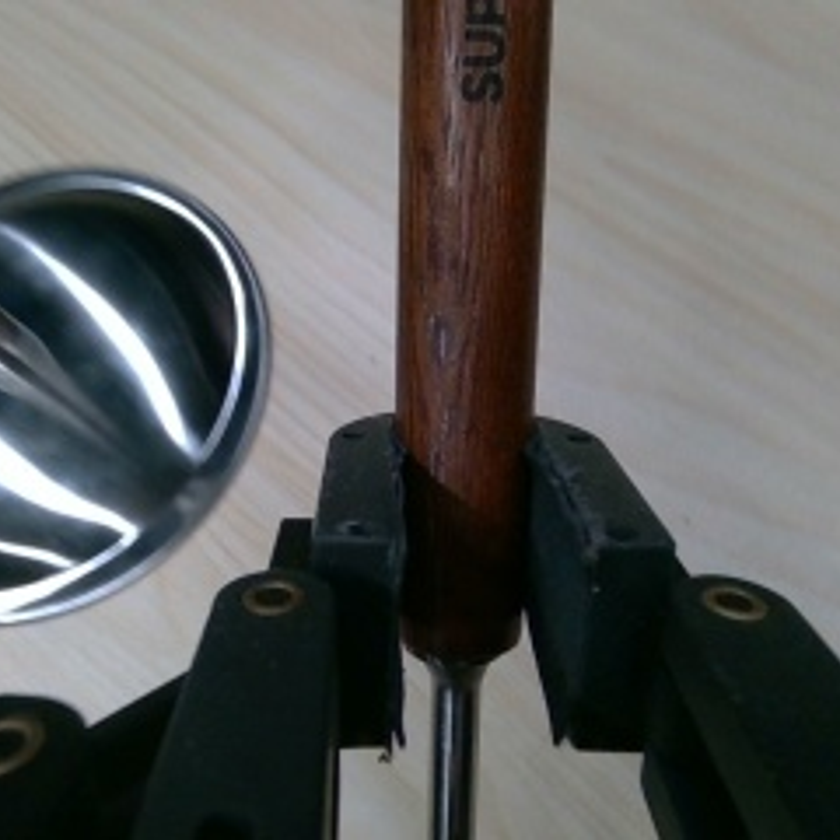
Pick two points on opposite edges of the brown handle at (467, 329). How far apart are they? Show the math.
Real span: about 1.5 cm
Endpoints: (400, 328), (532, 331)
Apparent span = sqrt((532 - 400)^2 + (331 - 328)^2) = 132 px
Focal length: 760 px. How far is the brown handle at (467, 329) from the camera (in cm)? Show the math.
Depth = focal length * real span / apparent span = 760 * 1.5 / 132 = 8.6 cm
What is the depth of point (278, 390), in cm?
22.1
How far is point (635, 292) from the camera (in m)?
0.217
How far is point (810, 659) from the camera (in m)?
0.062
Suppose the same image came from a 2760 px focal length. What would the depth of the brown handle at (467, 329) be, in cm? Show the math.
Depth = focal length * real span / apparent span = 2760 * 1.5 / 132 = 31.4 cm
